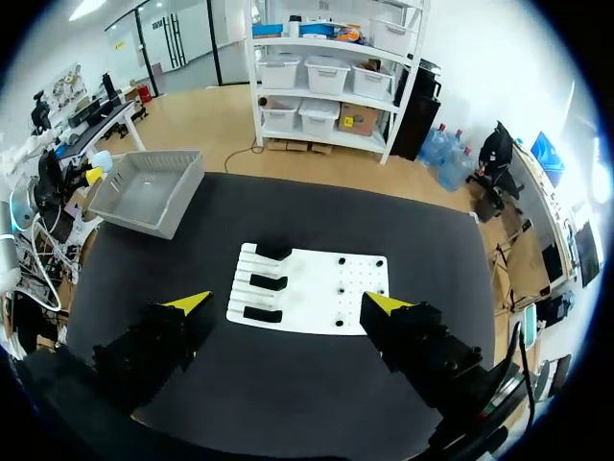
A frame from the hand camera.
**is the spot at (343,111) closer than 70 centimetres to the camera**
no

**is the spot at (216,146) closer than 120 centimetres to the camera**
no

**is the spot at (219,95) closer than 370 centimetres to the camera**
yes

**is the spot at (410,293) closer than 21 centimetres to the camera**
no

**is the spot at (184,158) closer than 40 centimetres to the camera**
no

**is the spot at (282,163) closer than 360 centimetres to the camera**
yes

